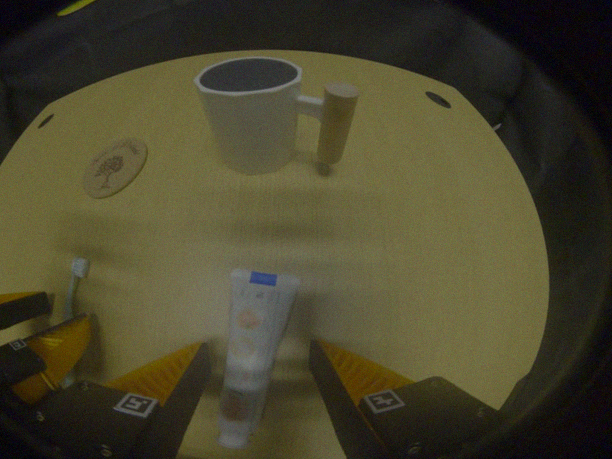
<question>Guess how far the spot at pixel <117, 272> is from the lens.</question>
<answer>About 15.5 centimetres</answer>
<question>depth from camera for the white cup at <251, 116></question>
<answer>About 14.1 centimetres</answer>
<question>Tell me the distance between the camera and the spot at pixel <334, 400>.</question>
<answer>About 8.8 centimetres</answer>
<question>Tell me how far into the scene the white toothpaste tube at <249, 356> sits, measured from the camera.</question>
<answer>About 13.8 centimetres</answer>
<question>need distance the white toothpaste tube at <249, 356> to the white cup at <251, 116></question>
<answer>About 18.8 centimetres</answer>
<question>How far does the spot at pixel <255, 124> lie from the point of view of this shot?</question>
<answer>About 15.0 centimetres</answer>
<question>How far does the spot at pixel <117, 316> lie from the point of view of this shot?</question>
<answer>About 14.1 centimetres</answer>
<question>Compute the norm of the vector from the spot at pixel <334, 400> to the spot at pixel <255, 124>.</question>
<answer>About 19.8 centimetres</answer>
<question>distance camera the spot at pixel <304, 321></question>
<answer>About 16.5 centimetres</answer>
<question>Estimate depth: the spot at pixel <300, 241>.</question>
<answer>About 18.9 centimetres</answer>
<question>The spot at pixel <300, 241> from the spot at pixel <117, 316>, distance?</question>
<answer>About 17.9 centimetres</answer>
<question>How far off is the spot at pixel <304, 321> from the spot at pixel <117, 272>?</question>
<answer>About 17.0 centimetres</answer>
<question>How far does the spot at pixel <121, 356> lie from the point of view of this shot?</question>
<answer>About 12.7 centimetres</answer>
